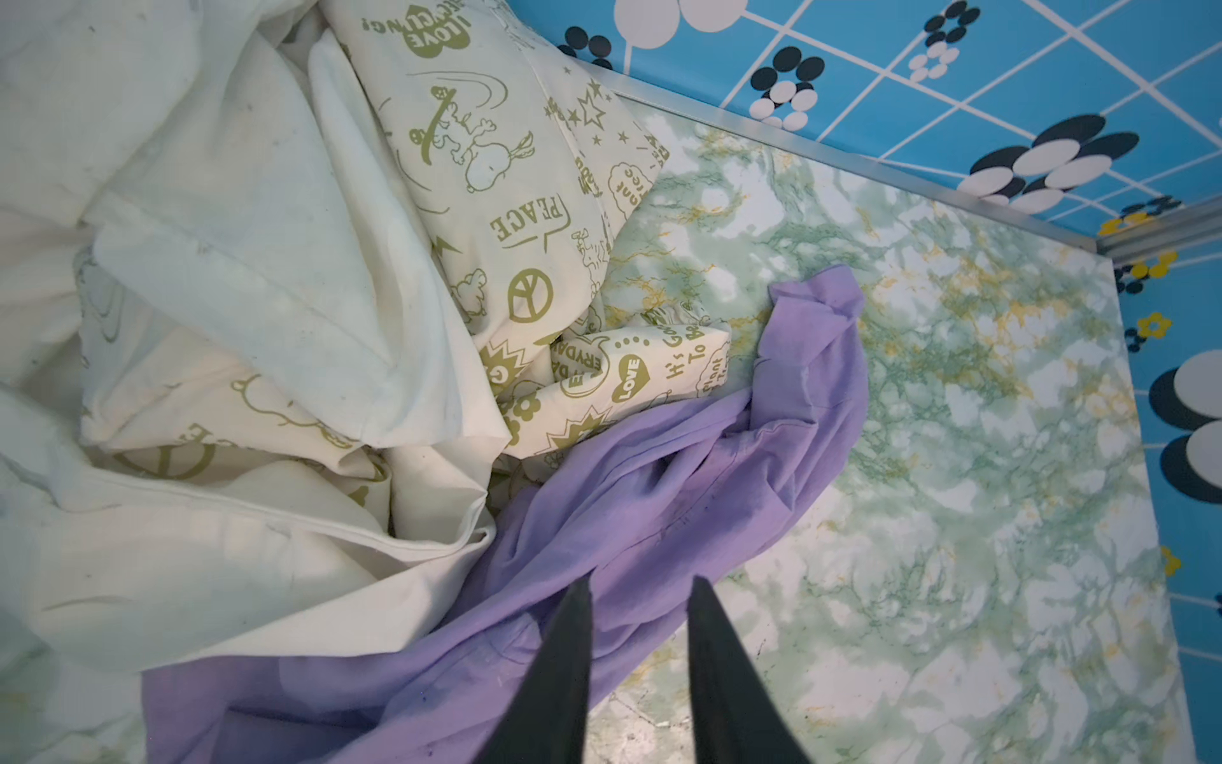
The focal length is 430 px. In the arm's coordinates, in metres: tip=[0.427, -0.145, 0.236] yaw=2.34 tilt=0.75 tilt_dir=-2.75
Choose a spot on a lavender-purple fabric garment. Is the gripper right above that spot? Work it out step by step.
Lavender-purple fabric garment: at (681, 459)
Where the gripper would land: (541, 515)
Gap right in the image ≈ 0.084 m
Gap up in the image ≈ 0.028 m
Image right, in the arm's axes = (cos(yaw), sin(yaw)) = (cos(2.34), sin(2.34)) = (-0.696, 0.718)
Image up, in the arm's axes = (-sin(yaw), cos(yaw)) = (-0.718, -0.696)
Move = gap right * image right + gap up * image up = 0.084 * (-0.696, 0.718) + 0.028 * (-0.718, -0.696) = (-0.079, 0.041) m
Target = tip + move = (0.427, -0.145) + (-0.079, 0.041) = (0.348, -0.104) m
Length of the move = sqrt((-0.079)^2 + 0.041^2) = 0.089 m
Lined up (within 0.02 m)? 0.089 >= 0.02, so no
